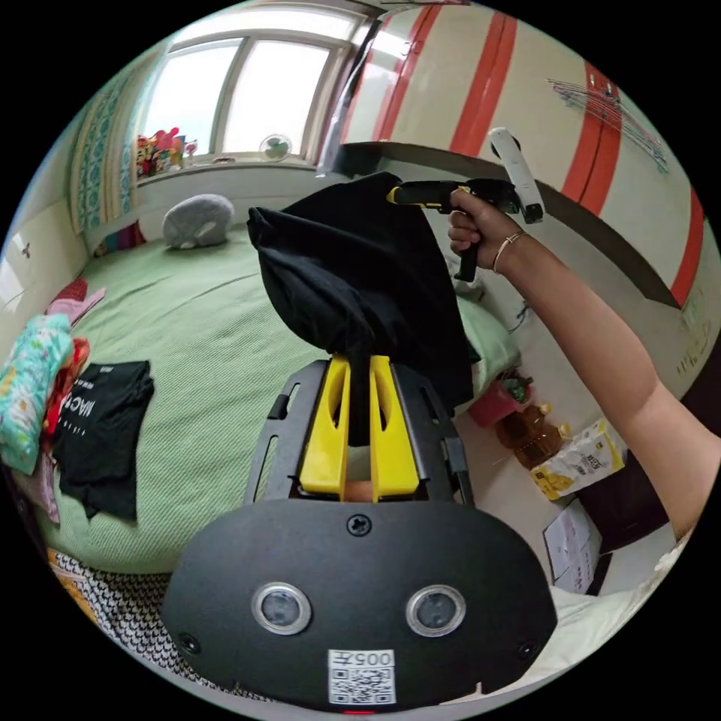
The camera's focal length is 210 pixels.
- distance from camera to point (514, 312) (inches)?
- The camera is 38.2 in from point (514, 312).
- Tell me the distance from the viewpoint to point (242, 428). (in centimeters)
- Looks like 36.6 cm.
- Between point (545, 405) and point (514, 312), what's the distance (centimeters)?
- Roughly 56.3 cm.
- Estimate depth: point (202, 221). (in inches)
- It's about 28.9 in away.
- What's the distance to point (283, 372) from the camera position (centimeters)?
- Point (283, 372) sits about 47.3 cm away.
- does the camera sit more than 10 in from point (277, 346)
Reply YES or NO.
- YES.
